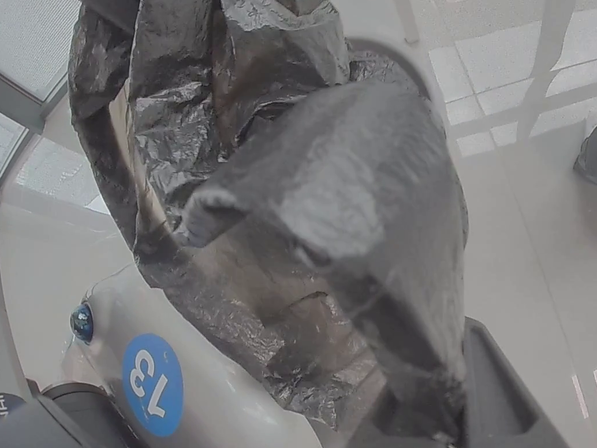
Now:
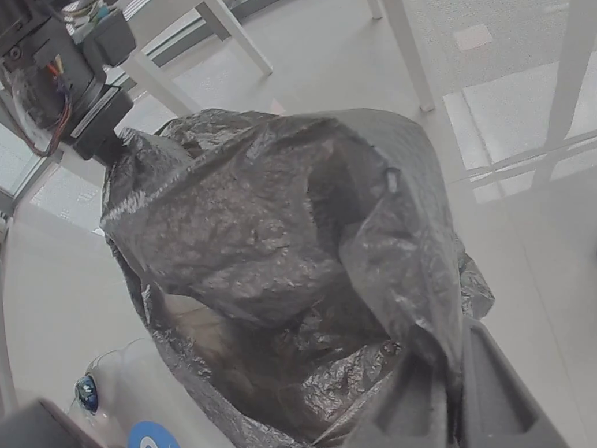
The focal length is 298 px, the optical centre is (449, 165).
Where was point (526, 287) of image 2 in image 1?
[507, 199]
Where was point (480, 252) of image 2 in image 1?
[463, 167]
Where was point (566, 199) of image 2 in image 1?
[544, 120]
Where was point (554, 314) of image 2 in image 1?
[533, 224]
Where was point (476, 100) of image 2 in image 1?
[460, 32]
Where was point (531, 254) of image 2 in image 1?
[511, 169]
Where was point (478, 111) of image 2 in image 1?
[461, 42]
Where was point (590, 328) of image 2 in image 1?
[567, 237]
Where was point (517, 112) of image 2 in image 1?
[498, 42]
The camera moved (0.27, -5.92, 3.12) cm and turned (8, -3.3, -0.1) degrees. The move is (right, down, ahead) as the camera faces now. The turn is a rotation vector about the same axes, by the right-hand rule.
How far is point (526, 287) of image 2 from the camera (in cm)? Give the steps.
In image 1: (507, 199)
Lens distortion: too large to triangulate
Depth ~ 39.1 cm
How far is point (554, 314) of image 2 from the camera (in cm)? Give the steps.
In image 1: (533, 224)
Lens distortion: too large to triangulate
Depth ~ 36.8 cm
